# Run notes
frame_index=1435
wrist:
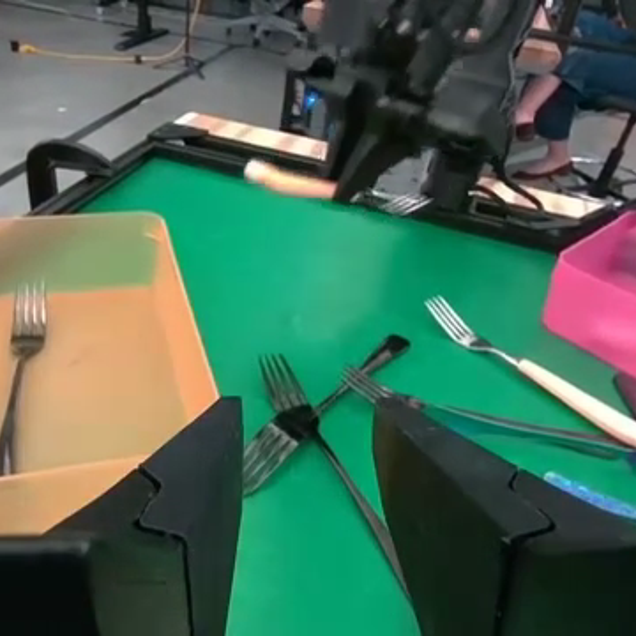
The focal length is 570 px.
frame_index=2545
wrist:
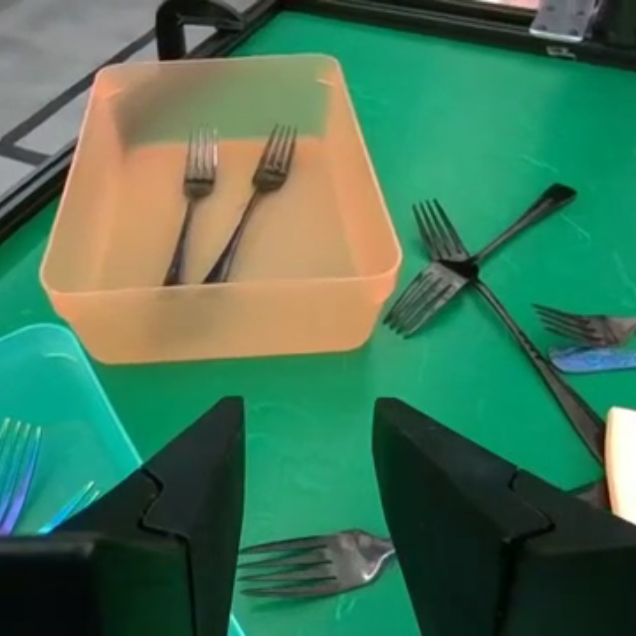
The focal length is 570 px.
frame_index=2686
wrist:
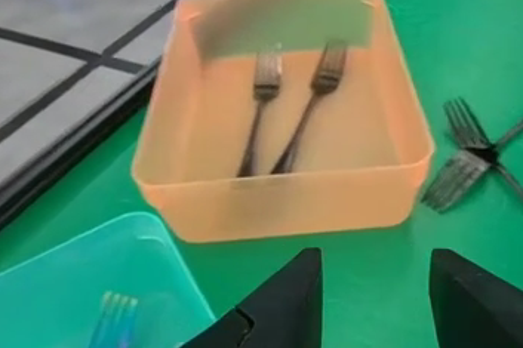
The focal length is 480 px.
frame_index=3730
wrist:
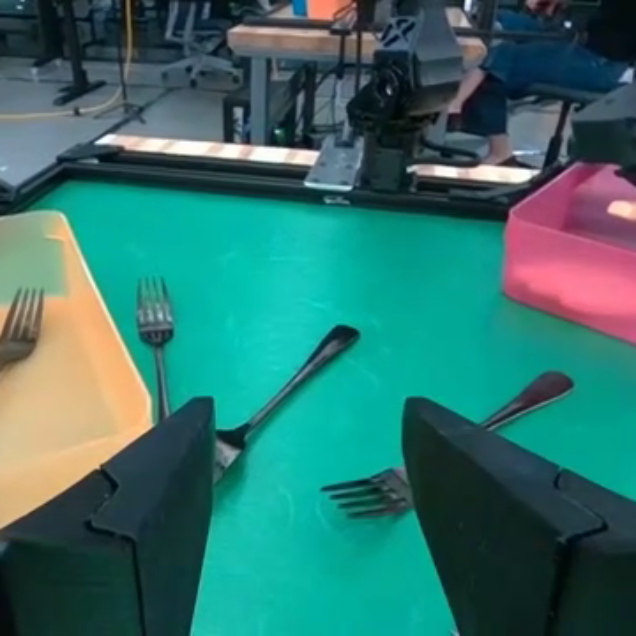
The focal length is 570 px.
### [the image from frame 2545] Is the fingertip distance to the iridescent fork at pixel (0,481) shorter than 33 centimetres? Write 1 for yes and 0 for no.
1

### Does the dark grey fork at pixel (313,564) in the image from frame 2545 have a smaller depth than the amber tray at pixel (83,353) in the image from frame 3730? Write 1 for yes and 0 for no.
1

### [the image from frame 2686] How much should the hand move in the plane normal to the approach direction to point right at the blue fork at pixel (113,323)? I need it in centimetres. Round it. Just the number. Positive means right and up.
[-14, -12]

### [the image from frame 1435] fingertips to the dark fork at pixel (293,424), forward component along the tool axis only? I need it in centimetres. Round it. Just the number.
24

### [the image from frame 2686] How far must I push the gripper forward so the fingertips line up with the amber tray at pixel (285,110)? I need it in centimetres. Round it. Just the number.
33

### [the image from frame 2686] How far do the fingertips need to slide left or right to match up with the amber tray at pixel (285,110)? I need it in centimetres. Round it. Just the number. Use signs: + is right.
-5

